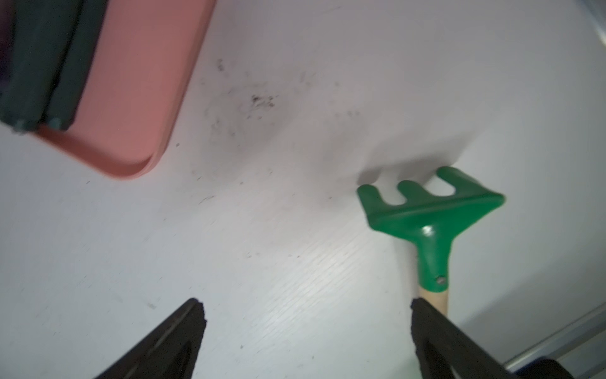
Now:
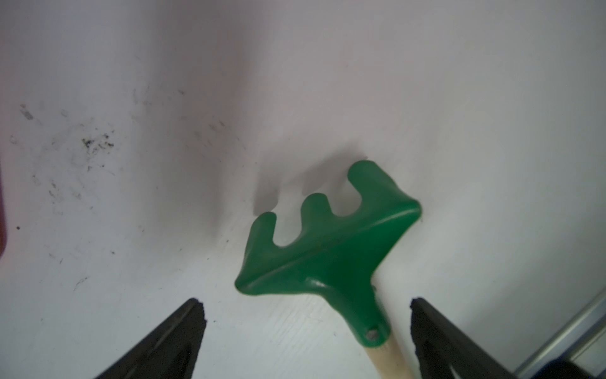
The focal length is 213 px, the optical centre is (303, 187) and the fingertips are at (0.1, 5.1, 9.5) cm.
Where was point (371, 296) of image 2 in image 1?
[448, 254]
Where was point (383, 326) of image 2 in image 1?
[447, 278]
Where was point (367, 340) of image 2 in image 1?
[432, 284]
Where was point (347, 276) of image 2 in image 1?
[441, 233]
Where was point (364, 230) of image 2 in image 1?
[466, 203]
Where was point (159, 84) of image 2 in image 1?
[323, 73]
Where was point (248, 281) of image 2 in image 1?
[377, 216]
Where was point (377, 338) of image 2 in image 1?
[442, 285]
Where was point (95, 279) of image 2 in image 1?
[219, 199]
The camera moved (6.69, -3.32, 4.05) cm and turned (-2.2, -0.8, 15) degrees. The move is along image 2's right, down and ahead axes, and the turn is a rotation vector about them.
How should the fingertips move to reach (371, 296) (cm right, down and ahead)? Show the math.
Same point in image 1: (448, 254)
Lens distortion: small
With the camera's turn undone = (448, 254) rotated by (2.2, 0.8, -15) degrees = (463, 206)
Shift in x = 463 - 371 = 92 px
Pixels from centre = 463 - 303 = 160 px
Depth = (focal length × move right - pixels from centre × move ahead) / shift = (213 × 6.69 - 160 × 4.05) / 92 = (1424.97 - 648) / 92 = 776.97 / 92 = 8.4 cm
Right of the camera ≈ 2.7 cm
Down from the camera ≈ 4.0 cm
From the fingertips = (right, down, depth) - fingertips = (2.7, 4.0, 8.4) - (0.1, 5.1, 9.5) = (2.6, -1.1, -1.1) cm
Between the fingers? maybe
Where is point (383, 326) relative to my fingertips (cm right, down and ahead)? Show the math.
Same point in image 1: (447, 278)
Lens distortion: small
With the camera's turn undone = (447, 278) rotated by (2.2, 0.8, -15) degrees = (467, 229)
Shift in y = 229 - 326 = -97 px
Pixels from centre = 229 - 187 = 42 px
Depth = (focal length × move down - pixels from centre × move ahead) / shift = (213 × (-3.32) - 42 × 4.05) / (-97) = (-707.16 - 170.1) / (-97) = -877.26 / (-97) = 9.0 cm
Right of the camera ≈ 3.4 cm
Down from the camera ≈ 5.5 cm
From the fingertips = (right, down, depth) - fingertips = (3.4, 5.5, 9.0) - (0.1, 5.1, 9.5) = (3.3, 0.4, -0.5) cm
Between the fingers? maybe
